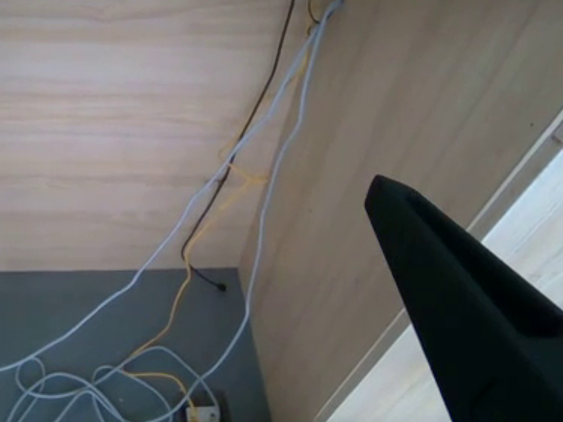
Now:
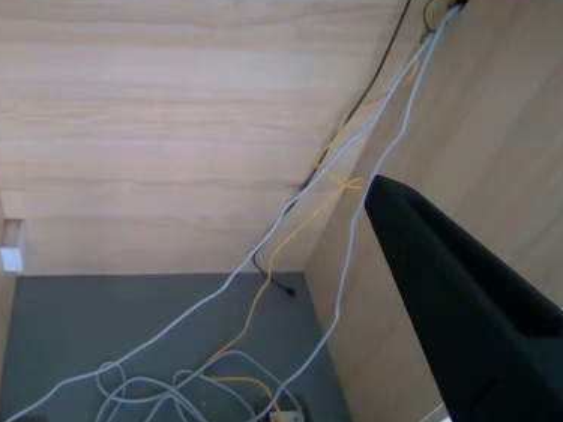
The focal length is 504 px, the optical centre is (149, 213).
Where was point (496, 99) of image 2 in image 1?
[367, 89]
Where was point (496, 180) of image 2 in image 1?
[368, 170]
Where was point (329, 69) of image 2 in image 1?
[227, 62]
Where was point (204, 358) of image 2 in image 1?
[127, 353]
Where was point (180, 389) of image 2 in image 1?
[98, 385]
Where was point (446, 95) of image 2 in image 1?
[333, 86]
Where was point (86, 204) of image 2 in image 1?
[4, 199]
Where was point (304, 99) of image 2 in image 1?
[207, 93]
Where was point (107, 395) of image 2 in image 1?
[24, 390]
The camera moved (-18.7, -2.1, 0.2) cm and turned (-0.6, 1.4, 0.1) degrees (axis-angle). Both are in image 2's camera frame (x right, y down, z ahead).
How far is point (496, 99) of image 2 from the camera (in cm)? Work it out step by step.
Same point in image 1: (367, 89)
Lens distortion: small
Corrected for the turn = (367, 89) rotated by (0.6, -1.4, -0.1) degrees = (353, 84)
Parallax in x = 353 − 496 = -143 px
Pixels from centre = 353 − 149 = 204 px
Depth = (focal length × move right − pixels from centre × move ahead) ÷ parallax = (504 × (-18.7) − 204 × 0.2) ÷ (-143) = (-9424.8 − 40.8) ÷ (-143) = -9465.6 ÷ (-143) = 66.2 cm
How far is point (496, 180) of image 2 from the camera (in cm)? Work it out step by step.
Same point in image 1: (368, 170)
Lens distortion: small
Corrected for the turn = (368, 170) rotated by (0.6, -1.4, -0.1) degrees = (354, 165)
Parallax in x = 354 − 496 = -142 px
Pixels from centre = 354 − 149 = 205 px
Depth = (focal length × move right − pixels from centre × move ahead) ÷ parallax = (504 × (-18.7) − 205 × 0.2) ÷ (-142) = (-9424.8 − 41) ÷ (-142) = -9465.8 ÷ (-142) = 66.7 cm
